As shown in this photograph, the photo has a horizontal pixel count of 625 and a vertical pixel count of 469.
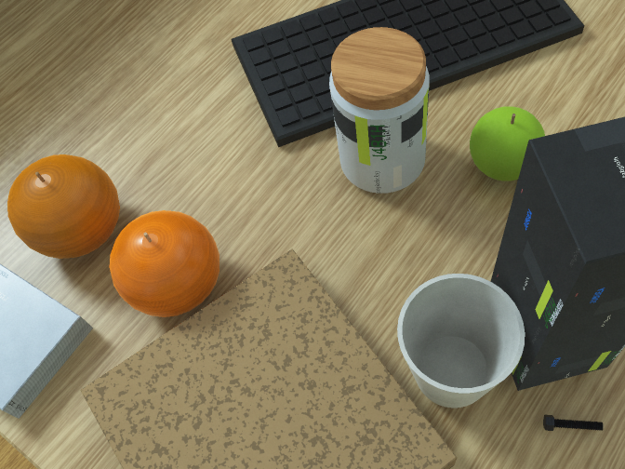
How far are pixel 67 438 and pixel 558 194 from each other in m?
0.385

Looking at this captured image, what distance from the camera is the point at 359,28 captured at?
646 millimetres

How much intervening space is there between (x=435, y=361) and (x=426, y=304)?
6.0 cm

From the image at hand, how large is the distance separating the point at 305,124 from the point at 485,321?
23.8 cm

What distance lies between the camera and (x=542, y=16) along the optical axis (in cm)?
62.6

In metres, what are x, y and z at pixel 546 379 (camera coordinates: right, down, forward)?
(0.163, 0.101, 0.475)

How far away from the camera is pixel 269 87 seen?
621 mm

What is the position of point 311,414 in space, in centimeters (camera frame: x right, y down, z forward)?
(-0.1, 12.1, 46.6)

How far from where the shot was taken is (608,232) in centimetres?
30.9

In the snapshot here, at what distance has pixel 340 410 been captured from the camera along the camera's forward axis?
18.31 inches

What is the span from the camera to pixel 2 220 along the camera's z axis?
60.7 centimetres

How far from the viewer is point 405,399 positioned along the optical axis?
0.463 meters

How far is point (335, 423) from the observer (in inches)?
18.17

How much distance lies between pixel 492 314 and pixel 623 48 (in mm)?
320

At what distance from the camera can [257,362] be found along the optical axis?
48.8cm

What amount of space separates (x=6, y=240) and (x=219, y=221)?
0.180 metres

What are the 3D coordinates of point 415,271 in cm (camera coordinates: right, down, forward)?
(8.0, 2.9, 53.9)

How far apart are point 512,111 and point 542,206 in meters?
0.215
